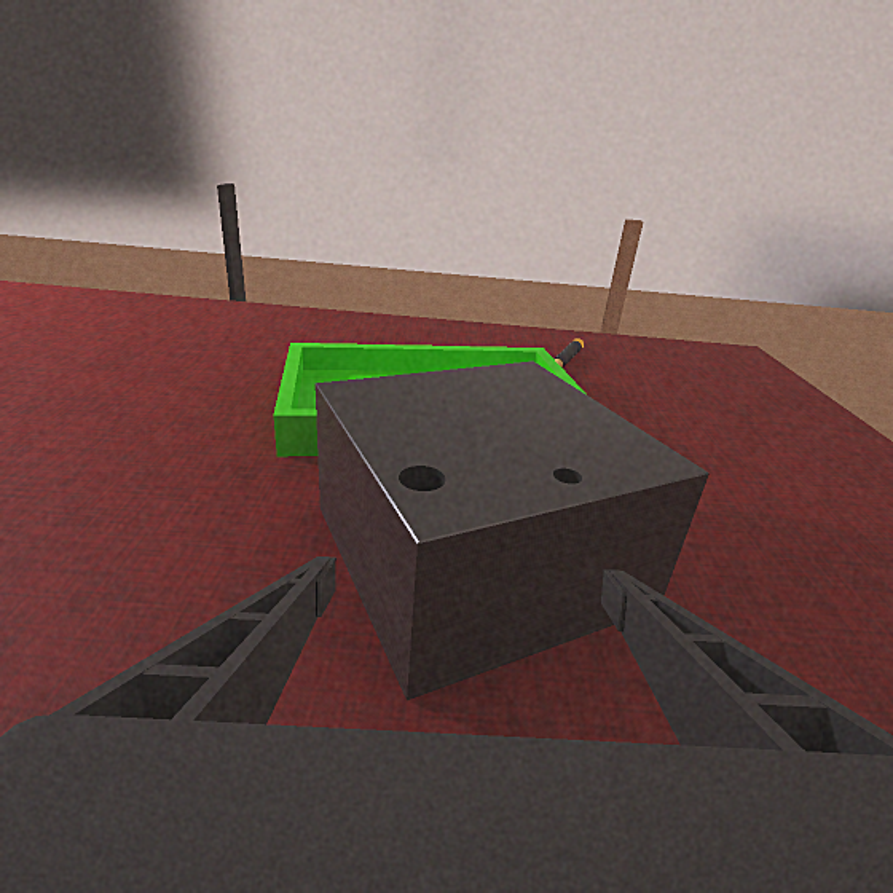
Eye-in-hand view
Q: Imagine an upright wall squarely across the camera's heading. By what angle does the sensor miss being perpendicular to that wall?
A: 61 deg
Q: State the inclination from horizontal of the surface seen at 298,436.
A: 90 deg
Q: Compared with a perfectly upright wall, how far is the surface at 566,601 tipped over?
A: 0 deg
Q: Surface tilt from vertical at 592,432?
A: 90 deg
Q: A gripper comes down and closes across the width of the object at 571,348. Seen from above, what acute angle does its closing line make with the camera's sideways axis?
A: 24 deg
